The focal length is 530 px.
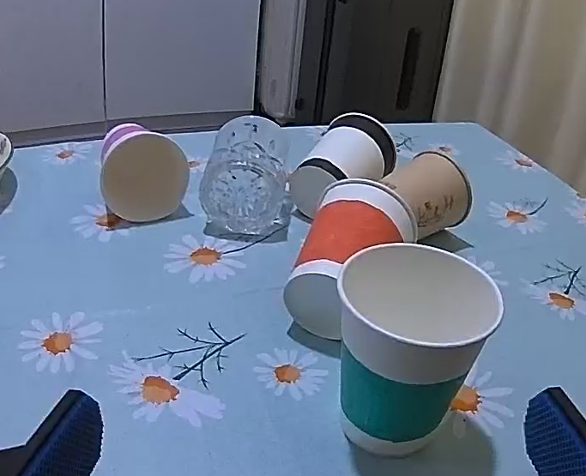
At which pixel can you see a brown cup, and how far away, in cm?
[431, 199], 40.5 cm

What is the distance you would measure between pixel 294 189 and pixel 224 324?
0.16 metres

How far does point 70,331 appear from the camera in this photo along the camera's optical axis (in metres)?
0.31

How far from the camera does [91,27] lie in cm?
146.2

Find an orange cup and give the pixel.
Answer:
[342, 249]

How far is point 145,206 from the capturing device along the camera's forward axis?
1.398 ft

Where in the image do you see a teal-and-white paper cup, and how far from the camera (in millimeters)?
(412,354), 205 millimeters

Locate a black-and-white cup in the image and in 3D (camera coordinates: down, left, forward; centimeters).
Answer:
(347,165), at (-6.1, -4.5, 43.7)

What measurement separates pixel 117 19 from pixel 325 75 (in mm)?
679

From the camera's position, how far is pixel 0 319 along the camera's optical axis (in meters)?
0.31

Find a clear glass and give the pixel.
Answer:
[243,184]

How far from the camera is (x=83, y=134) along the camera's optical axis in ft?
5.37

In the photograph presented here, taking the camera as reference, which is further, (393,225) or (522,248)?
(522,248)

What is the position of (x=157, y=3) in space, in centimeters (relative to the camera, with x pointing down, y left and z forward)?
(-72.8, 42.5, 149.3)

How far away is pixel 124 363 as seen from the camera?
0.30 meters

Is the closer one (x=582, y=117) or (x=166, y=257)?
(x=166, y=257)

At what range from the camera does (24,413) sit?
10.01 inches

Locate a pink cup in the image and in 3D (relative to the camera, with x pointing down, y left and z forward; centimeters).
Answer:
[141,182], at (-4.5, 12.3, 41.7)

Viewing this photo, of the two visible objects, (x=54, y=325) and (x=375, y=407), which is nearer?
(x=375, y=407)

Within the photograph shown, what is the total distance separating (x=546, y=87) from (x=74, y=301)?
1.17m

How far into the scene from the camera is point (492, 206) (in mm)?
510

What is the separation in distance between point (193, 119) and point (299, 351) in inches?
60.45

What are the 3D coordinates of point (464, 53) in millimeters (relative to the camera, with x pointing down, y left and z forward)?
(-487, -446, 1283)
